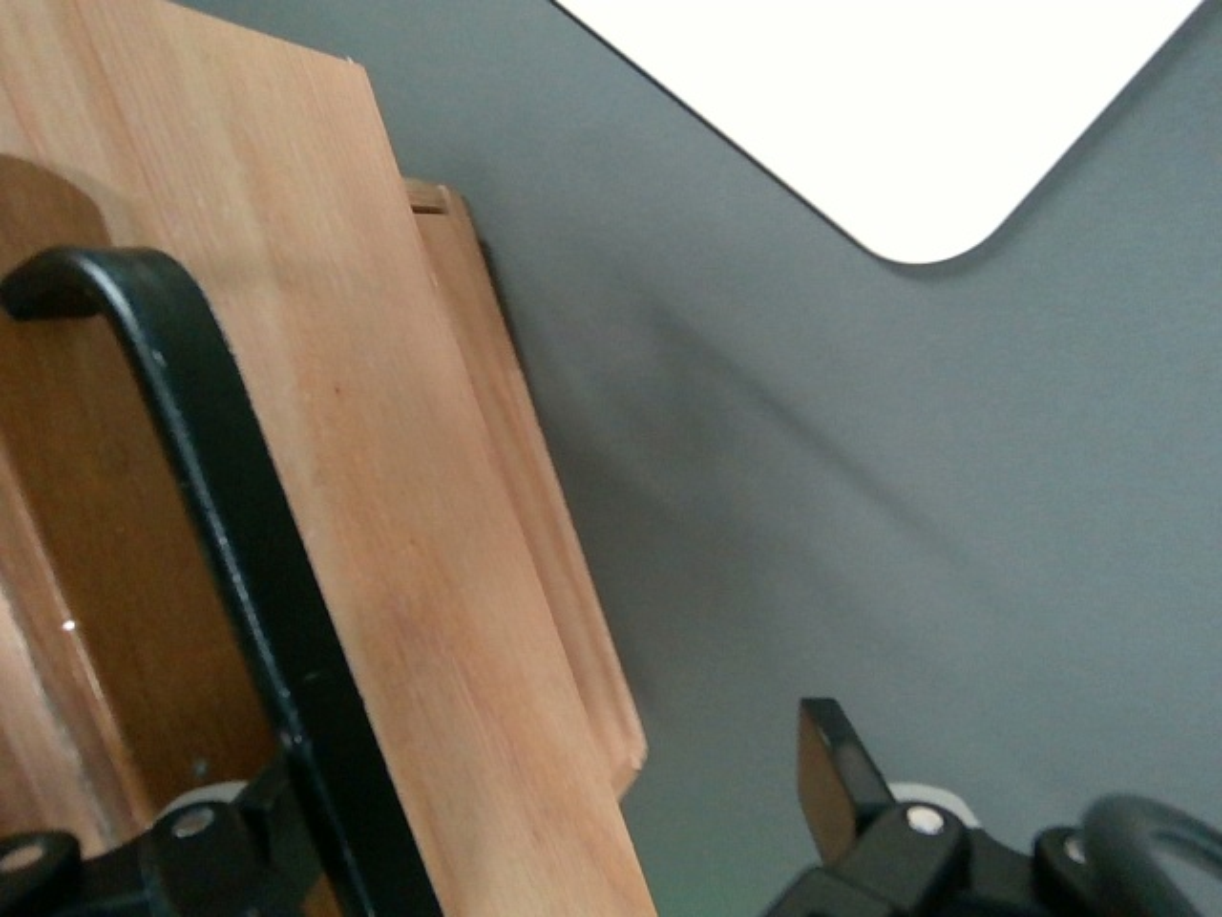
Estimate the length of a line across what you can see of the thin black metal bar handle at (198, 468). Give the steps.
Physical size ≈ 11.2 cm
Edge pixels: (74, 249), (427, 873)
Size in pixels = √((427 - 74)² + (873 - 249)²) = 717 px
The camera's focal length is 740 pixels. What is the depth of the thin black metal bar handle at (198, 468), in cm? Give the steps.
Distance = focal length × physical size / size in pixels = 740 × 11.2 / 717 = 11.6 cm
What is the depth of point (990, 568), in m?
0.330
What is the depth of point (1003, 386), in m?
0.310
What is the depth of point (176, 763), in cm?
13.5
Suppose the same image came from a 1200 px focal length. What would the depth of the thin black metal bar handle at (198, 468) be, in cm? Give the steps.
Distance = focal length × physical size / size in pixels = 1200 × 11.2 / 717 = 18.7 cm
